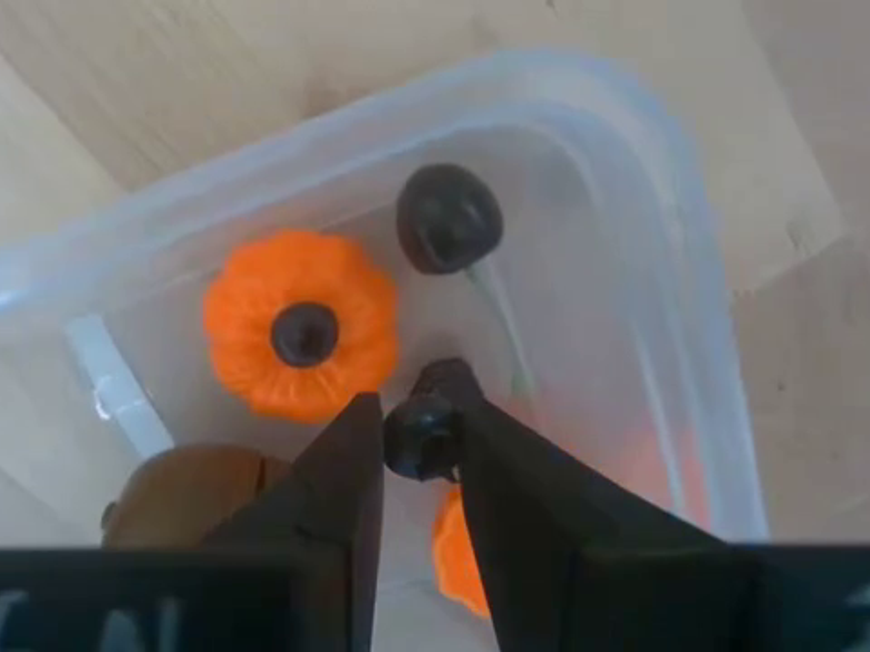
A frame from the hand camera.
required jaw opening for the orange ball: 44 mm
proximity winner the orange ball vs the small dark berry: the small dark berry
